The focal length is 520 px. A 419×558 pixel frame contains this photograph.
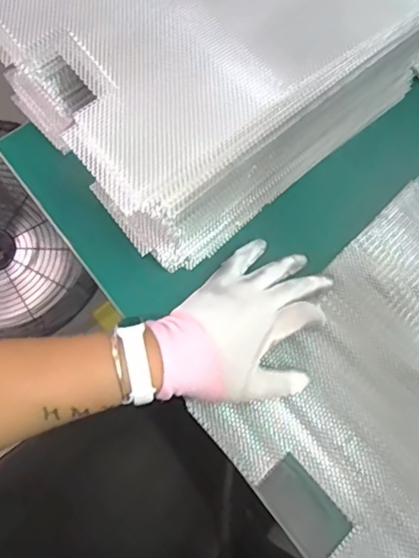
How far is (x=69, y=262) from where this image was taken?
1.013 meters

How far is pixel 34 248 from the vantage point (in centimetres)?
96.7

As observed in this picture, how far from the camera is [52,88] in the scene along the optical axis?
0.431 metres

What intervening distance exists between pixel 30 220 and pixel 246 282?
24.10 inches

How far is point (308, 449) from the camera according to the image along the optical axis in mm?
469

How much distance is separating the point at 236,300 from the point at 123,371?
0.115 meters

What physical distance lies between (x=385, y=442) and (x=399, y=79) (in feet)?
1.171

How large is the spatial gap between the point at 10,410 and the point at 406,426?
13.22 inches

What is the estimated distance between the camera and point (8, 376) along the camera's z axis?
400 millimetres

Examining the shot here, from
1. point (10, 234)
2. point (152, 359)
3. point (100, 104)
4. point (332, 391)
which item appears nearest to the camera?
point (100, 104)

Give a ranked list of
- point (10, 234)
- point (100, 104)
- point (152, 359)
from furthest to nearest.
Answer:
point (10, 234) > point (152, 359) > point (100, 104)

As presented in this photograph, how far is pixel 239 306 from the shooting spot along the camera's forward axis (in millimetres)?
460

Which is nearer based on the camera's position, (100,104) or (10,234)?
(100,104)

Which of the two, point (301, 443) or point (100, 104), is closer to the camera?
point (100, 104)

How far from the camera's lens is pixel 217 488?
66.0 centimetres

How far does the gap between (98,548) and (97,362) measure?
22.7 cm

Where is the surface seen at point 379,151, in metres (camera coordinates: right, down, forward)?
(0.205, -0.155, 0.625)

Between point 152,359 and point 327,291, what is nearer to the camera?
point 152,359

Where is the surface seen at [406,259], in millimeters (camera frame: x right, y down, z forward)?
(192, -20, 518)

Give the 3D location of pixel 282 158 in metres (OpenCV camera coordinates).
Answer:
(0.067, -0.111, 0.473)

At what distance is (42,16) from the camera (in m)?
0.406

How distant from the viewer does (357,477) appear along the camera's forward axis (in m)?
0.466

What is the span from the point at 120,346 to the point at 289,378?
149mm
